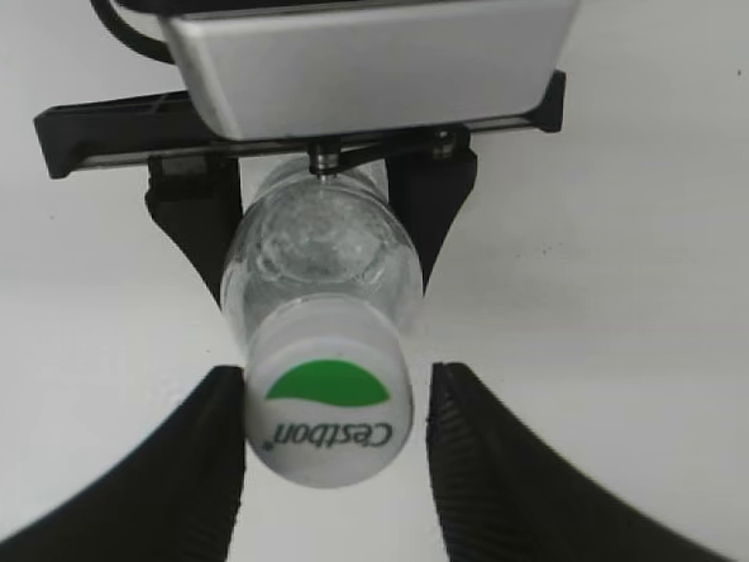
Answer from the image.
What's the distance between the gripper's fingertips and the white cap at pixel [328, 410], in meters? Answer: 0.011 m.
